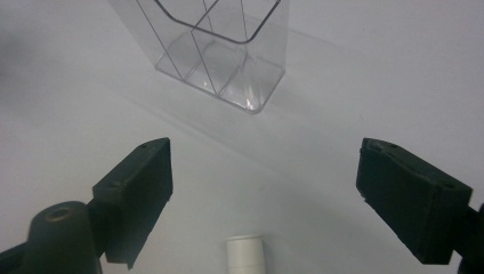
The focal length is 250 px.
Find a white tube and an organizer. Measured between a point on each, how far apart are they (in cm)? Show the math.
White tube: pixel (245, 255), depth ≈ 15.6 cm
Organizer: pixel (220, 48), depth ≈ 15.4 cm
Difference in the image plane ≈ 13.1 cm
Depth difference = 15.6 - 15.4 = 0.2 cm
Straight-line distance = √(difference in the image plane² + depth difference²) = √(13.1² + 0.2²) = 13.1 cm
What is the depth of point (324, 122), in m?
0.209
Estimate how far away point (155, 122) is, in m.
0.230
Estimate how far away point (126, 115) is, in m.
0.237
